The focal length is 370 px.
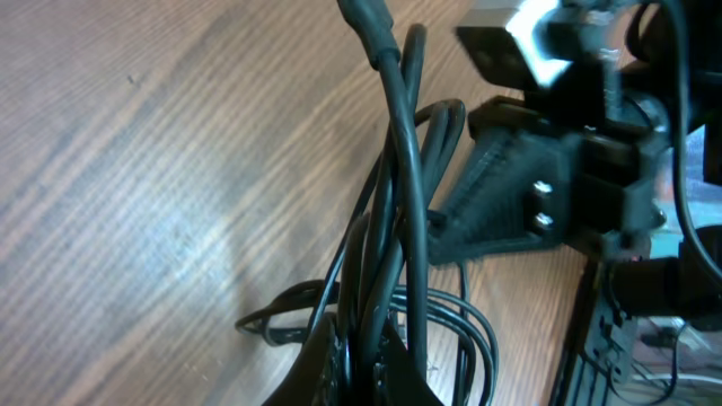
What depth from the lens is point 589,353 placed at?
1.240ft

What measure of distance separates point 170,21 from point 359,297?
32.9 cm

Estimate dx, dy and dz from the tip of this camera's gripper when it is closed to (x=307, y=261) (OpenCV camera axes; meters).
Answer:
(-0.045, 0.015, 0.213)

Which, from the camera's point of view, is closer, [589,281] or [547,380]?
[547,380]

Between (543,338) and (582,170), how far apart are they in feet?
0.92

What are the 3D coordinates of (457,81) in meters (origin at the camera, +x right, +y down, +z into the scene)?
(0.114, -0.146, 0.439)

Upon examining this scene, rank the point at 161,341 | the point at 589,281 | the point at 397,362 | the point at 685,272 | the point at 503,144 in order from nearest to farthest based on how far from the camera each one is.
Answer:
the point at 397,362 → the point at 503,144 → the point at 161,341 → the point at 685,272 → the point at 589,281

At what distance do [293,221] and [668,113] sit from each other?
258 millimetres

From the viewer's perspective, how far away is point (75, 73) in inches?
10.63

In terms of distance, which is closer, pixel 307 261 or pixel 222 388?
pixel 222 388

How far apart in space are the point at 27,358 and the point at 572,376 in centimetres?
45.2

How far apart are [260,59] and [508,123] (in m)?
0.24

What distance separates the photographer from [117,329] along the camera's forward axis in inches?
9.53

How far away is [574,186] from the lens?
184 mm

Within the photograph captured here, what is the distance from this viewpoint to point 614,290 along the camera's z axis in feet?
1.32

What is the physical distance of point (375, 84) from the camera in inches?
15.18

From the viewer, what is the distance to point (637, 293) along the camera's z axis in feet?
1.25

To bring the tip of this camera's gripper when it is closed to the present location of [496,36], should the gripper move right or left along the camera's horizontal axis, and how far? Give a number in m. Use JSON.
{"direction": "right", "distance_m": 0.061}

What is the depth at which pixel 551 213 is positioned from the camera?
7.34 inches

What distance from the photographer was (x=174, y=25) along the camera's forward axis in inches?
12.26

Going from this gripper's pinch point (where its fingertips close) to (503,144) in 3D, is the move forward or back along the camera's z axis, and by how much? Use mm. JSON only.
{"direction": "forward", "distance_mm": 93}

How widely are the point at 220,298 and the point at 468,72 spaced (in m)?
0.38

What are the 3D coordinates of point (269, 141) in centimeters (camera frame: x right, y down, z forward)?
(-8.1, -5.4, 32.0)

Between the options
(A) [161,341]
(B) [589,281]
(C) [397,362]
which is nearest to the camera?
(C) [397,362]

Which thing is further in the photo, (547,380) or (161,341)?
(547,380)

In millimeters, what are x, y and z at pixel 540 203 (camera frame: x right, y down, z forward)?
(90, 0, 184)

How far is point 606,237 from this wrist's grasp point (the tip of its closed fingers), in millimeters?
149
